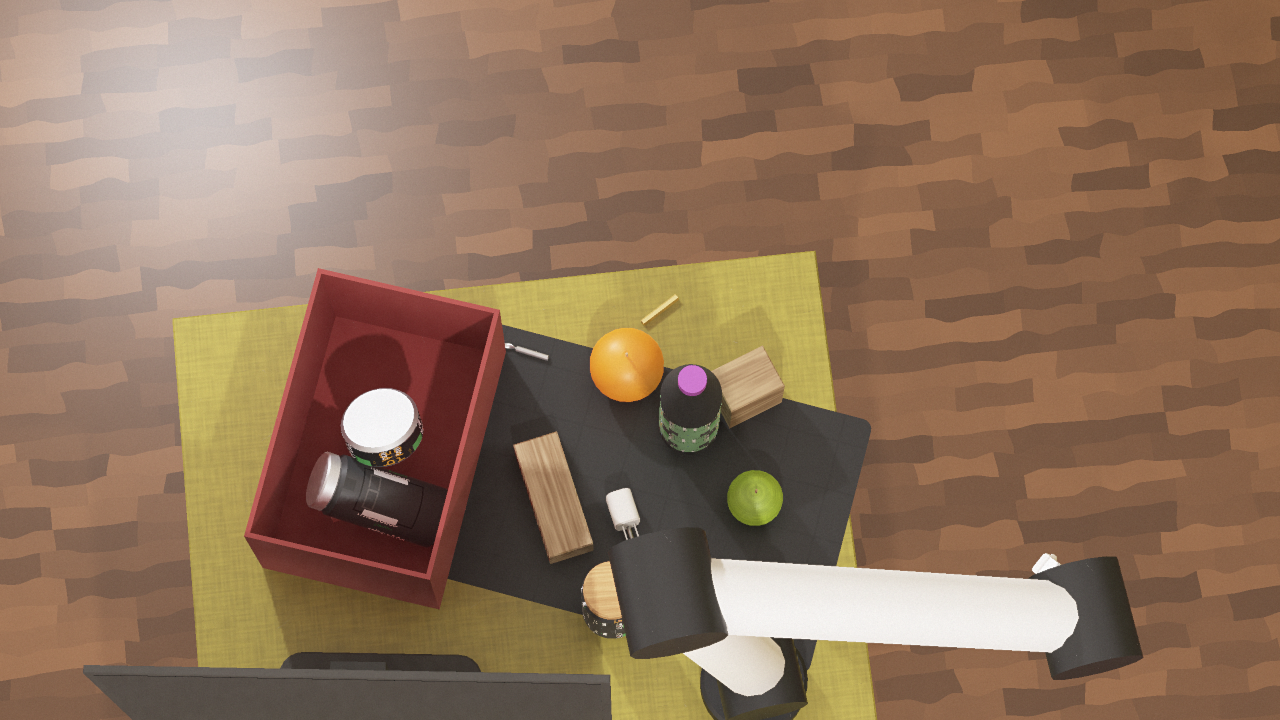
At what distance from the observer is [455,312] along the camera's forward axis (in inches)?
130.35

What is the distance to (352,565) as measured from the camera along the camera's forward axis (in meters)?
3.228

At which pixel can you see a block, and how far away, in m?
(748, 386), 3.354 m

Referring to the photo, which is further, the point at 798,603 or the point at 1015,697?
the point at 1015,697

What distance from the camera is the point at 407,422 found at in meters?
3.291

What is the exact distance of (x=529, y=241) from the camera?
425.1cm

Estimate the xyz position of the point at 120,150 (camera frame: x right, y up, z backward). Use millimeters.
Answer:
(-722, 291, -4283)

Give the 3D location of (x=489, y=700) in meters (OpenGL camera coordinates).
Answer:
(-0.150, -0.339, -3.068)

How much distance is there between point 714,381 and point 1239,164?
1.297m

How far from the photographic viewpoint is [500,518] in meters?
3.392

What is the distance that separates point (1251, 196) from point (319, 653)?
1.609 m

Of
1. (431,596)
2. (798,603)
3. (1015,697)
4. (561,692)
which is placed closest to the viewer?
(798,603)

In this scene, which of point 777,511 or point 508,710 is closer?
point 508,710

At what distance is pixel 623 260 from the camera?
424.5 centimetres

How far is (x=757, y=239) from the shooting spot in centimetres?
425.3

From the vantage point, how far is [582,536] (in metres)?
3.349

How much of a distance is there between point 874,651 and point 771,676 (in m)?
0.971

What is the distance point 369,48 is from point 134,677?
5.086ft
